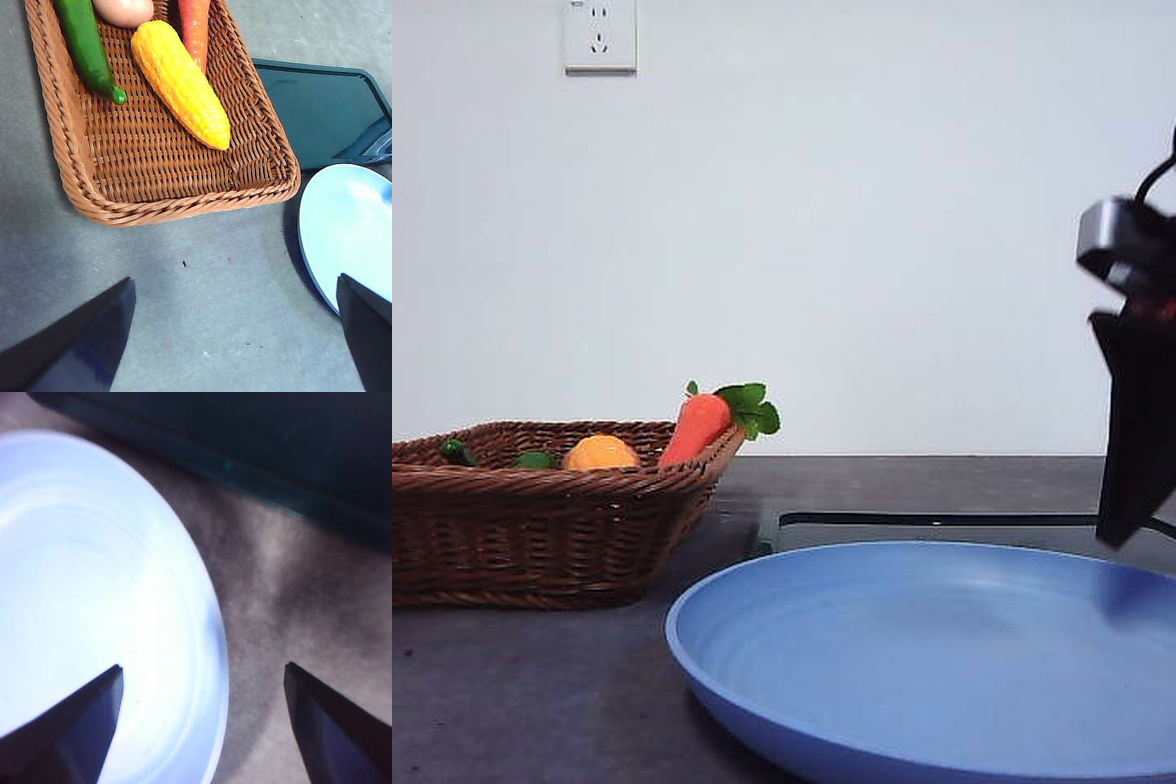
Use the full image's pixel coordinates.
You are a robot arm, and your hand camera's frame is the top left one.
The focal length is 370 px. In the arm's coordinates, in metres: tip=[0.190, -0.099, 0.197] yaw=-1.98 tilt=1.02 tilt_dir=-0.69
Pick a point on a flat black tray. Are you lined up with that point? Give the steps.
Flat black tray: at (329, 111)
Where the gripper would land if it went straight down: (132, 373)
Offset right in the picture ≈ 0.210 m
Offset up in the picture ≈ 0.334 m
Picture right, in the arm's axes = (cos(yaw), sin(yaw)) = (cos(-1.98), sin(-1.98)) = (-0.398, -0.917)
Picture up, in the arm's axes = (-sin(yaw), cos(yaw)) = (0.917, -0.398)
Move = offset right × picture right + offset up × picture up = 0.210 × (-0.398, -0.917) + 0.334 × (0.917, -0.398) = (0.223, -0.326) m
Target = tip + move = (0.190, -0.099) + (0.223, -0.326) = (0.413, -0.425) m
Length of the move = √(0.223² + (-0.326)²) = 0.395 m
Lined up (within 0.02 m)? 0.395 ≥ 0.02, so no
